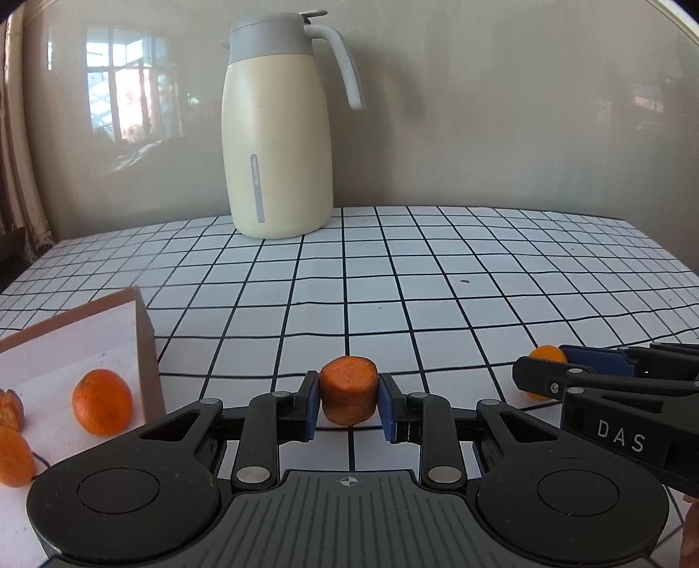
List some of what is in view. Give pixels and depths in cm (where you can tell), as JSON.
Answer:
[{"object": "cream thermos jug", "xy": [278, 153], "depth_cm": 32.2}, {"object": "orange carrot chunk", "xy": [348, 396], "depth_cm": 13.6}, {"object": "checked tablecloth", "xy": [437, 284], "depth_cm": 29.3}, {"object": "brown cardboard box", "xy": [144, 332]}]

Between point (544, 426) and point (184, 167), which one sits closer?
point (544, 426)

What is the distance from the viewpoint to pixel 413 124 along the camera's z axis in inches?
16.95

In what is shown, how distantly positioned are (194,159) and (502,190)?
1.667 feet

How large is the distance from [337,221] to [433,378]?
0.278 meters

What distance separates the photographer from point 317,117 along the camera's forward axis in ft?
1.083

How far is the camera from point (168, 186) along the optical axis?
1.530 ft

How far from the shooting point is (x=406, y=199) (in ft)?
1.624

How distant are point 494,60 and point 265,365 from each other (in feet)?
1.716

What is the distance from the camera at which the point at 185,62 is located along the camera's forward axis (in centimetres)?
35.4

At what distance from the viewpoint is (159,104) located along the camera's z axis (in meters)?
0.387

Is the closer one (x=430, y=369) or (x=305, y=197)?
(x=430, y=369)

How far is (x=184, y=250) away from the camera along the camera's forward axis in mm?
370

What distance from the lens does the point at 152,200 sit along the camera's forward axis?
0.476 meters

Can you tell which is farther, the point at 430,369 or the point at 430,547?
the point at 430,369

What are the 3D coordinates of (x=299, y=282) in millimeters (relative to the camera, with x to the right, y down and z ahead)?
(-47, -18, 300)

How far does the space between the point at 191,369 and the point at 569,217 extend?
582 mm

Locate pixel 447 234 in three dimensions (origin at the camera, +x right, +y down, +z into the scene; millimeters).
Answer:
(120, -83, 381)
